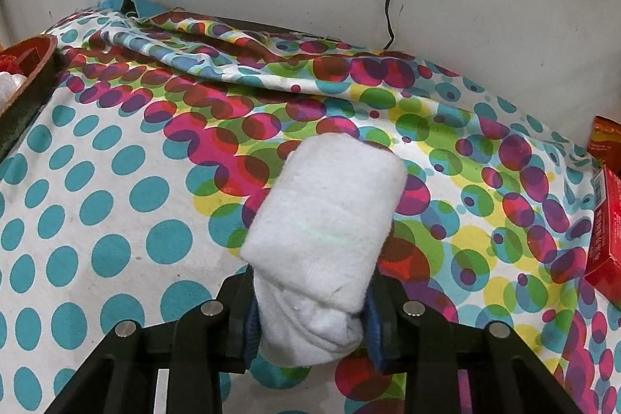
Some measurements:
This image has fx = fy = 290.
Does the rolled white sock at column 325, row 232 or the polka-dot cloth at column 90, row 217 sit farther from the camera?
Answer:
polka-dot cloth
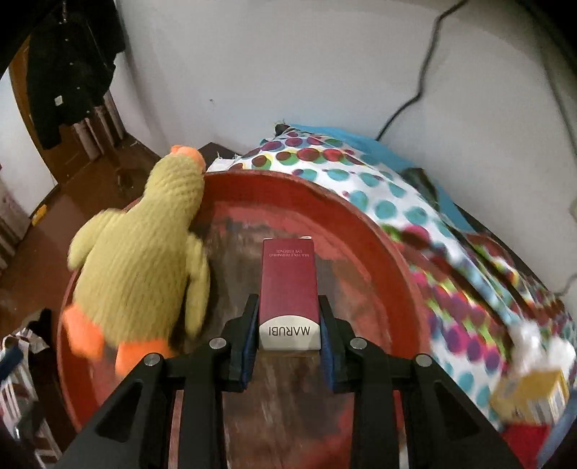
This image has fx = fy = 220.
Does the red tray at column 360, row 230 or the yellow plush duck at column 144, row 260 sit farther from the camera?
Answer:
red tray
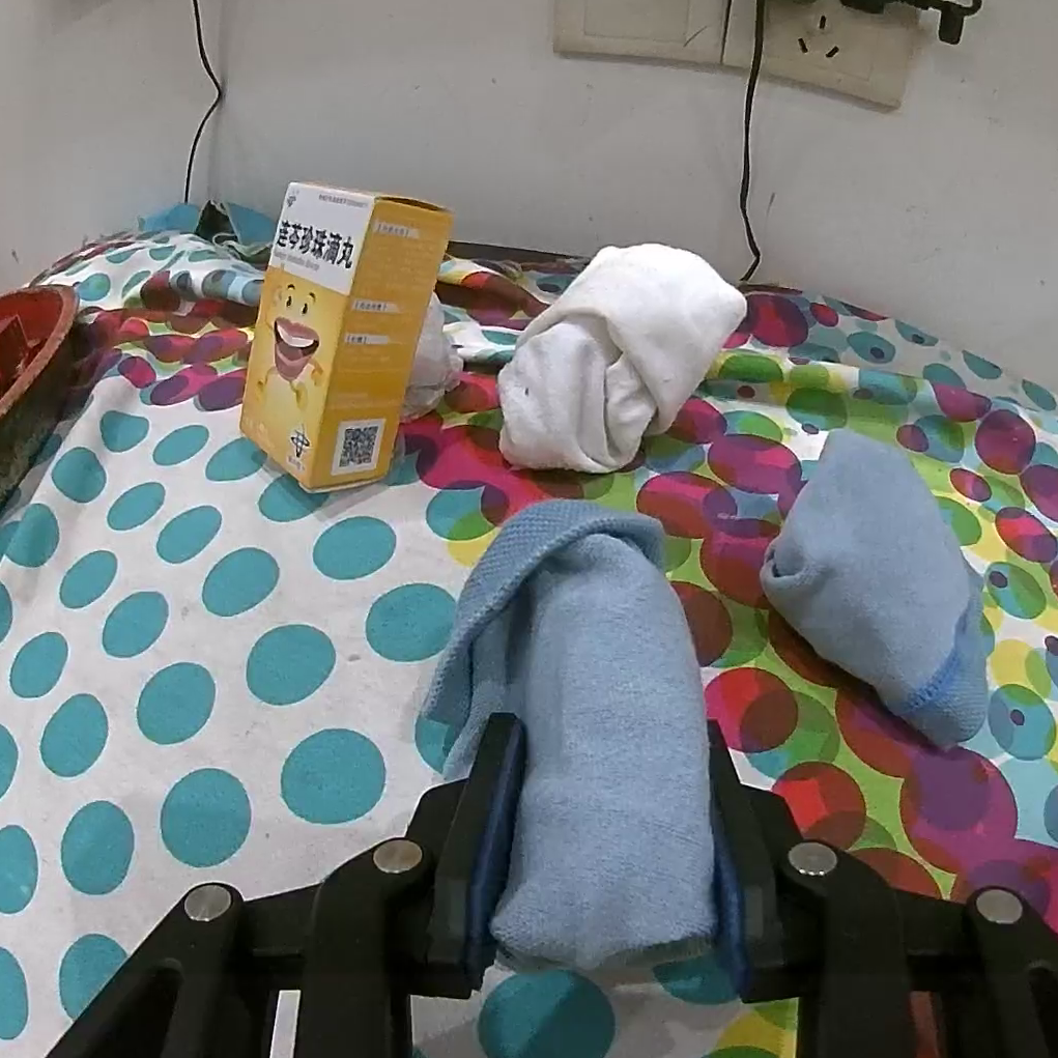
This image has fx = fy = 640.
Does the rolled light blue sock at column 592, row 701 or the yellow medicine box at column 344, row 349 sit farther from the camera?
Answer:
yellow medicine box
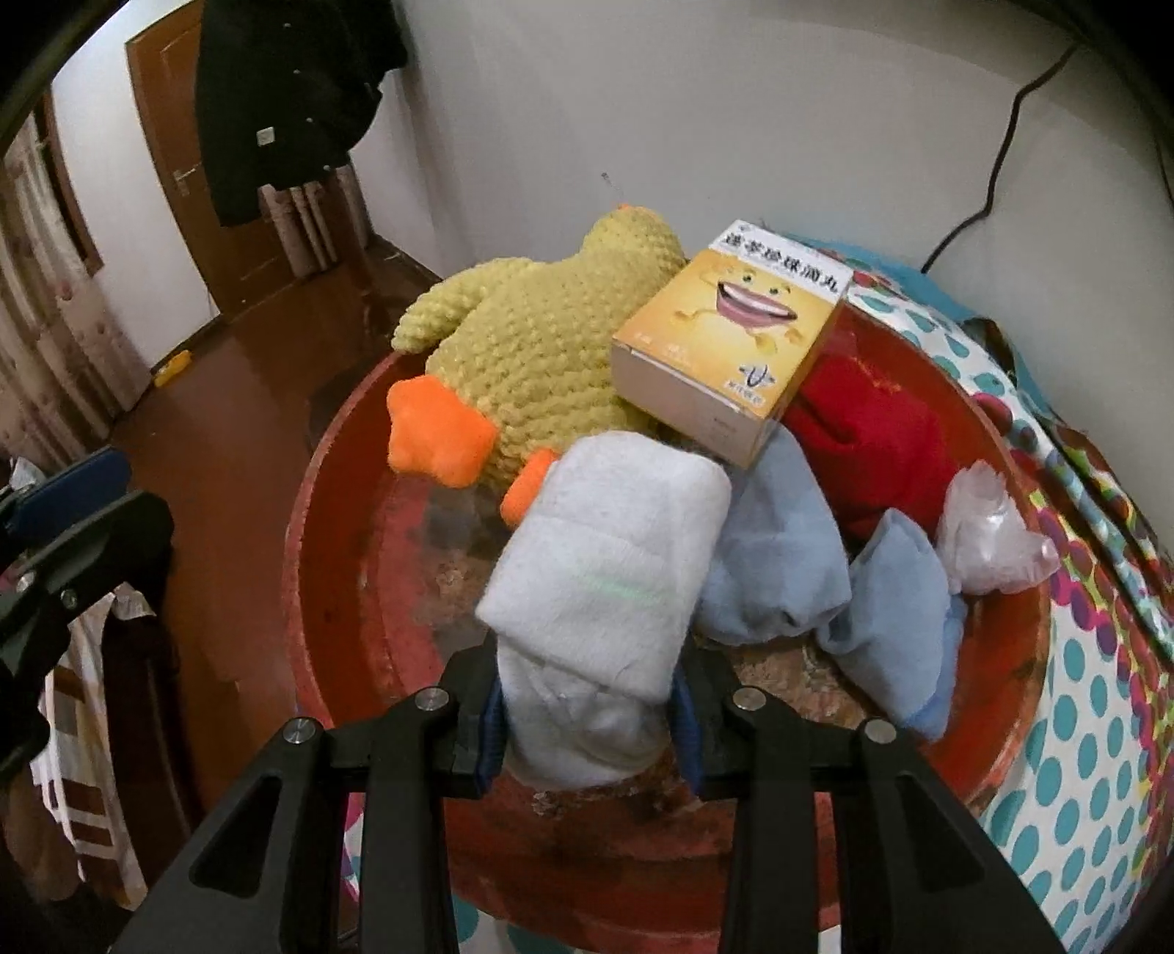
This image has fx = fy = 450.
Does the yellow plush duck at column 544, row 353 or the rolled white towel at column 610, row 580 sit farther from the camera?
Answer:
yellow plush duck
